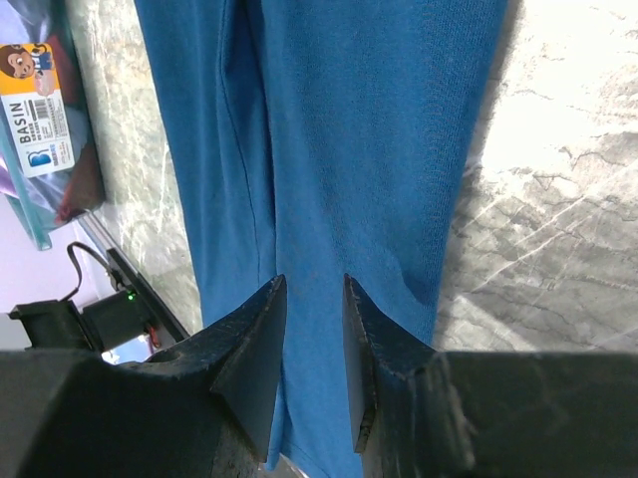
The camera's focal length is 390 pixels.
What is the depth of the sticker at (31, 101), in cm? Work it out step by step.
Physical size ≈ 12.1 cm
Opposite edges: (20, 45), (47, 172)
Apparent size = √((47 - 20)² + (172 - 45)²) = 130 px
Distance = focal length × physical size / apparent size = 390 × 12.1 / 130 = 36.3 cm
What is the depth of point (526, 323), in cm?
13.4
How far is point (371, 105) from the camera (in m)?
0.14
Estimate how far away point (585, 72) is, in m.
0.10
